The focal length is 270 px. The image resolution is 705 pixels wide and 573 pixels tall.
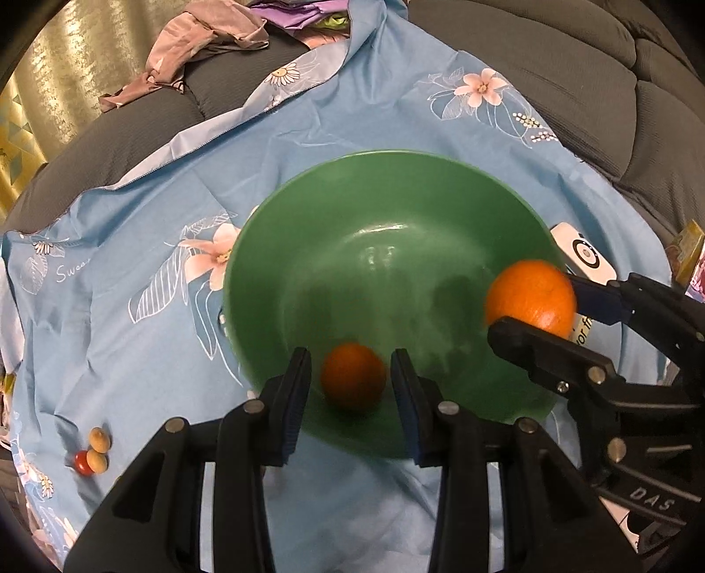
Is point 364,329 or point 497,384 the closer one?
point 497,384

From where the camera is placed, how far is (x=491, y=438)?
0.212 feet

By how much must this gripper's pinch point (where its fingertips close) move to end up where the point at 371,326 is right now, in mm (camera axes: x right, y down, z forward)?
(14, -6, 70)

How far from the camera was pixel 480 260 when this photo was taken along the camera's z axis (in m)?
0.208

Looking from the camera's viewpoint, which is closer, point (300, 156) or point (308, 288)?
point (308, 288)

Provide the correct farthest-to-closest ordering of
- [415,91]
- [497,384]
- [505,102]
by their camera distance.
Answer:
[415,91] → [505,102] → [497,384]

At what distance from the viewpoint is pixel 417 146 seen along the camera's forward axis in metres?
0.354

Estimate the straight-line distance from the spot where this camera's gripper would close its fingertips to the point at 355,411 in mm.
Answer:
36

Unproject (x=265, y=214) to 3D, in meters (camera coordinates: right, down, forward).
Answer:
(-0.062, -0.051, 0.178)

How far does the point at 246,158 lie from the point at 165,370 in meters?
0.320

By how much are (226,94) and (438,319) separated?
536 mm

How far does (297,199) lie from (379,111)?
0.382 m

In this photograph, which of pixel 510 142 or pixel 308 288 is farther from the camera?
pixel 510 142

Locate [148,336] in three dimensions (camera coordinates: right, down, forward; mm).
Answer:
(-203, 48, 208)

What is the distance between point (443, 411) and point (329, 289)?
156mm

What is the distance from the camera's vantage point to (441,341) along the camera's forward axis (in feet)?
0.618

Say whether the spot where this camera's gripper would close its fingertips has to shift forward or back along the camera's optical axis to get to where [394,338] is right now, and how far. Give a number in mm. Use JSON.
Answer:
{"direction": "forward", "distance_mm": 63}

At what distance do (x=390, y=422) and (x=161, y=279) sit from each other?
0.242 m

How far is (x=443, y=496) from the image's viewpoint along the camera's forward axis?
47 mm

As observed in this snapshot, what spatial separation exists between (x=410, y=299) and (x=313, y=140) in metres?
0.305

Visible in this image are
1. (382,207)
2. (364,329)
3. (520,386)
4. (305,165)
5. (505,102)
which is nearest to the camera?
(520,386)

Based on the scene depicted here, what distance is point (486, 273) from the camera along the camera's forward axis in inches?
8.04

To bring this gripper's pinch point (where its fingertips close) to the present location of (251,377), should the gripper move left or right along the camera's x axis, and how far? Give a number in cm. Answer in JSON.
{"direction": "left", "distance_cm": 4.9}

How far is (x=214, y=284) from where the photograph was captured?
201 mm

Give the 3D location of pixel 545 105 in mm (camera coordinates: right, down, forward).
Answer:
(409, -390, 365)

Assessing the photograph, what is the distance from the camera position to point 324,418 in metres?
0.124

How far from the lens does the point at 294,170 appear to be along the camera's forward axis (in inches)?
12.79
